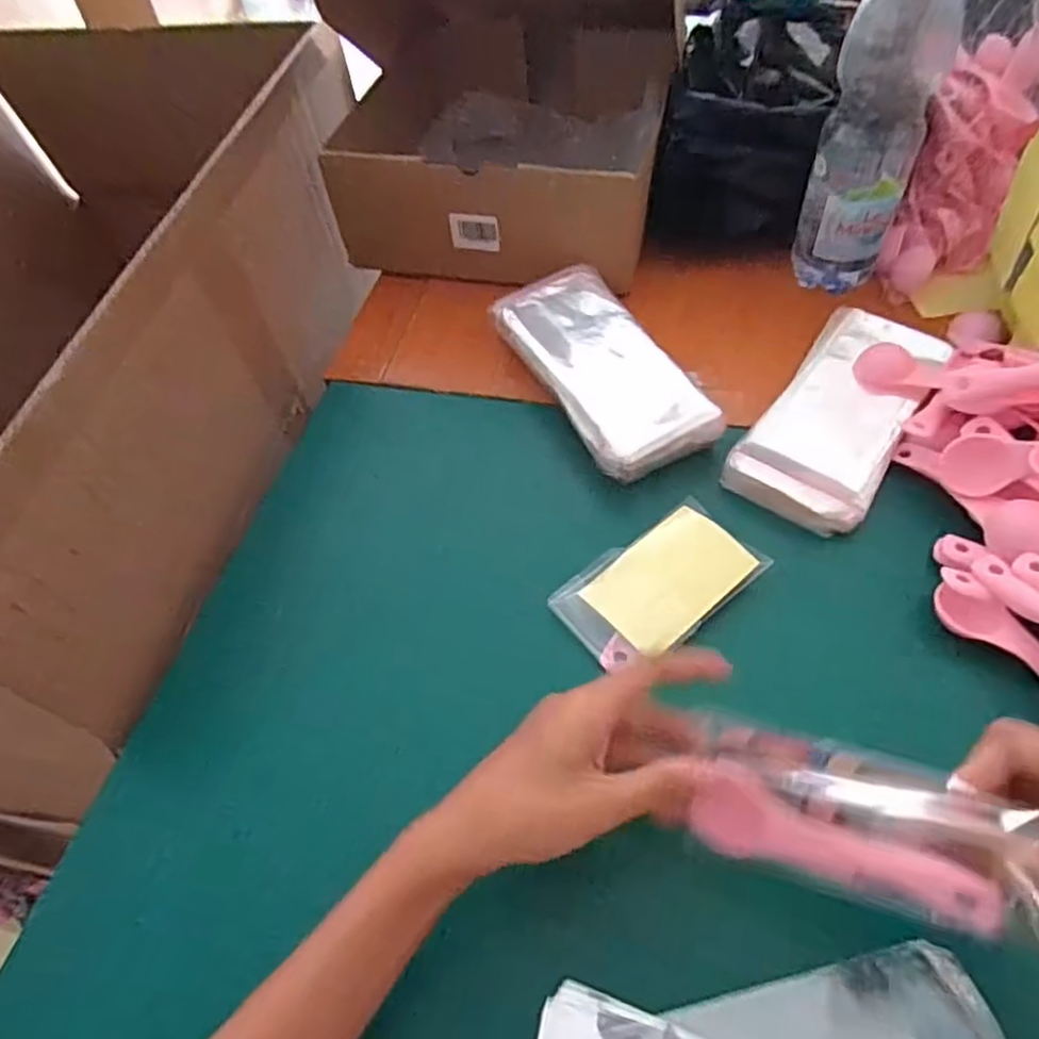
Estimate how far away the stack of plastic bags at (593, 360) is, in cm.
49.9
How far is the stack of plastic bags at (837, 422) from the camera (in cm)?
47.3
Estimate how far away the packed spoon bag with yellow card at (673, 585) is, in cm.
41.1
